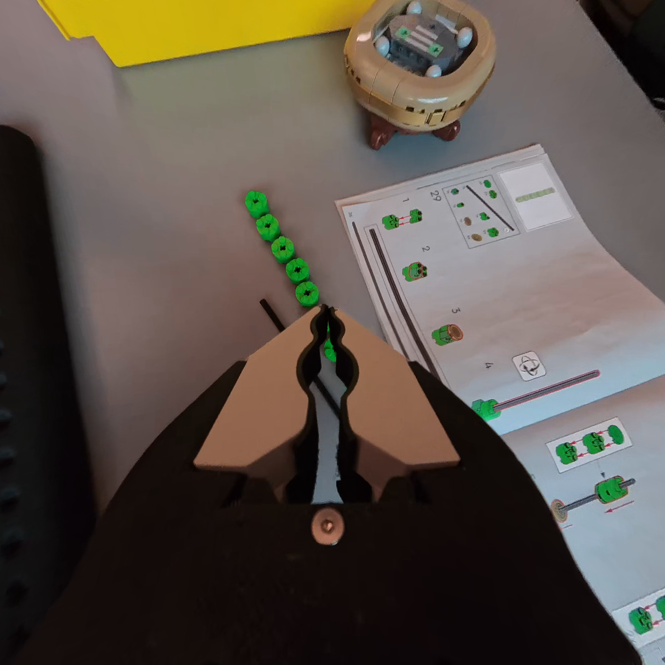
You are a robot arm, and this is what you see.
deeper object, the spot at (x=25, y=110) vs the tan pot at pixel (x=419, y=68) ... spot at (x=25, y=110)
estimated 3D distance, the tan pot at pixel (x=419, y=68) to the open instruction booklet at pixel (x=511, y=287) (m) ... 0.161
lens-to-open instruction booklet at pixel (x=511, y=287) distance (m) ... 0.199
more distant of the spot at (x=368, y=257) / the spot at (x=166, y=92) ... spot at (x=166, y=92)
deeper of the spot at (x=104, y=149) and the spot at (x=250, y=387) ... spot at (x=104, y=149)
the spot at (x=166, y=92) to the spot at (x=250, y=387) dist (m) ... 0.293
